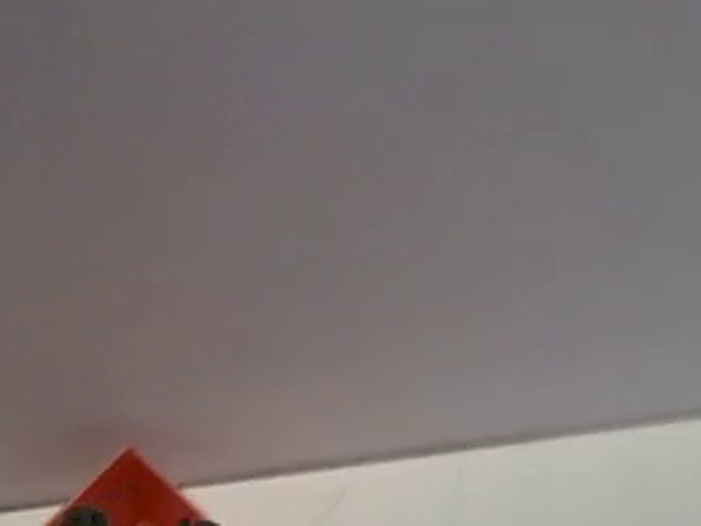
* **pixel (416, 268) rearward offset from pixel (392, 4):** 87 mm.
* **pixel (322, 60) compared to pixel (225, 257), nearer:** Pixel (322, 60).
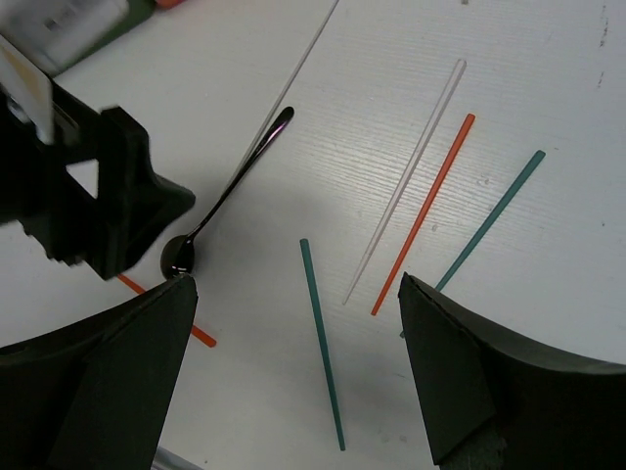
* **pixel (308, 99) rearward offset from pixel (16, 365):** 298 mm.
* **pixel (1, 204) compared to pixel (311, 234), nearer:** Pixel (1, 204).
